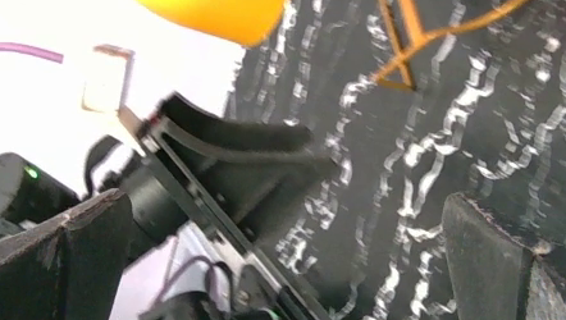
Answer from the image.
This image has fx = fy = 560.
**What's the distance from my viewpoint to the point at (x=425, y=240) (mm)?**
~451 millimetres.

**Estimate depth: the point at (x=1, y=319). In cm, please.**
~9 centimetres.

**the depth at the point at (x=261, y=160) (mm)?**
~355 millimetres.

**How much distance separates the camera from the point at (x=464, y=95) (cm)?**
~43 centimetres.

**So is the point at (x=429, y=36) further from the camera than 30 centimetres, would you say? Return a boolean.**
True

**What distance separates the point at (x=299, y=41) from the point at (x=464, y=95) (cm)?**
~25 centimetres.

